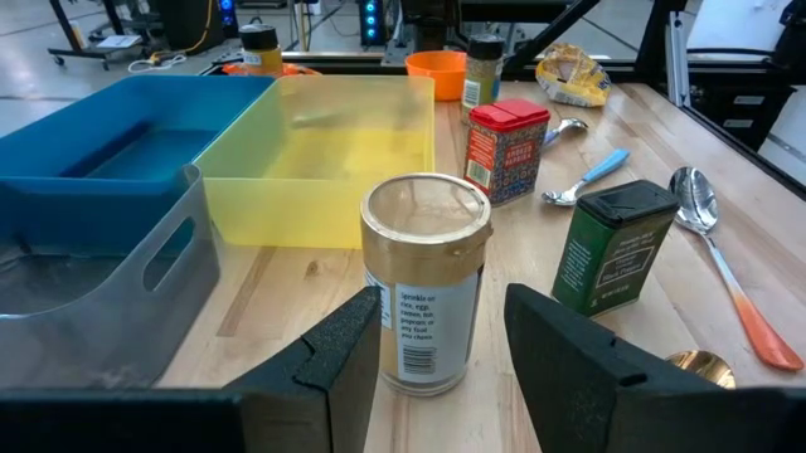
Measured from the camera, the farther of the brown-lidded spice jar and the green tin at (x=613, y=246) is the green tin.
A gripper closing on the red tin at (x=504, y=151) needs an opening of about 6.7cm.
